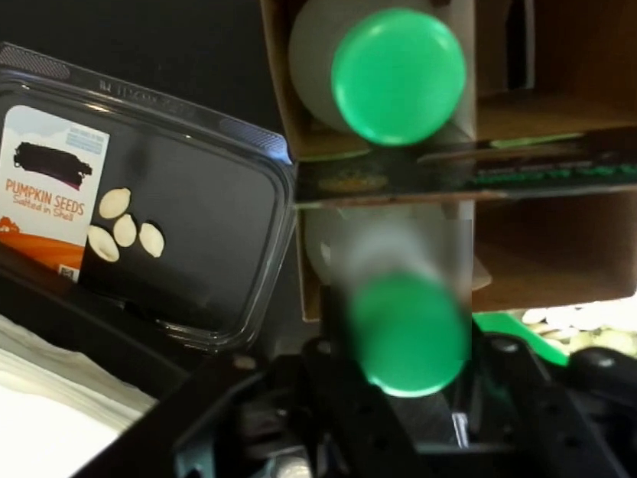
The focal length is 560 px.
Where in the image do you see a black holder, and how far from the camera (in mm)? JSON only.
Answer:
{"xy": [12, 285], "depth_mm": 264}

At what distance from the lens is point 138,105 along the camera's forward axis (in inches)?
10.65

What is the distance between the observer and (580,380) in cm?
12.0

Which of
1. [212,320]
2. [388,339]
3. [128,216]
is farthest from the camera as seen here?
[212,320]

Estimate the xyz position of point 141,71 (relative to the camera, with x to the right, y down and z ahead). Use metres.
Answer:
(-0.085, -0.080, 0.268)

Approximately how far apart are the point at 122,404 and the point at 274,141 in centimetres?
14.3

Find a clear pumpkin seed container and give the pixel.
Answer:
(190, 238)

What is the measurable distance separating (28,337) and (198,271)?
3.55 inches

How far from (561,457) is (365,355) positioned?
5.5 cm

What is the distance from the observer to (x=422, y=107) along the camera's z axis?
4.74 inches

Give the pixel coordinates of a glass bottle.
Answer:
(411,337)

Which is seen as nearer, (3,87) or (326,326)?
(326,326)

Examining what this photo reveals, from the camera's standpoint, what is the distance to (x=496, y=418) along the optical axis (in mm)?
114

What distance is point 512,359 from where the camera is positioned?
12.3 centimetres

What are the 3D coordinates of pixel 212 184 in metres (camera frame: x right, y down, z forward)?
(-0.054, -0.028, 0.285)

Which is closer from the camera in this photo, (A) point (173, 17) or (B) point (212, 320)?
(A) point (173, 17)

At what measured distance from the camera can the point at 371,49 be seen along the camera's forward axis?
0.118m

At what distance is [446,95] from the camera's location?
0.393ft

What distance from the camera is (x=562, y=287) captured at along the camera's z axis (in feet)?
0.637

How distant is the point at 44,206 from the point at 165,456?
236 millimetres

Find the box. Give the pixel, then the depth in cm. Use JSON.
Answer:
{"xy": [580, 253], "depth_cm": 20.2}
